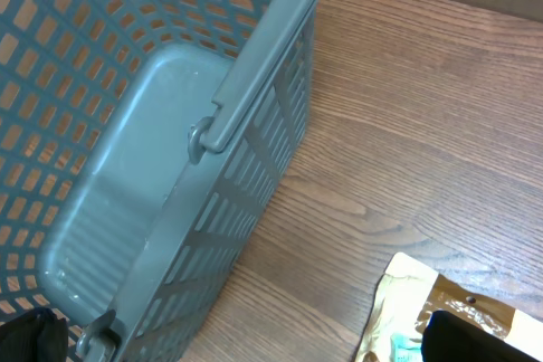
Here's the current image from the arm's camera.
Euclidean distance to the grey plastic basket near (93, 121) from fingertips ... 40.5 cm
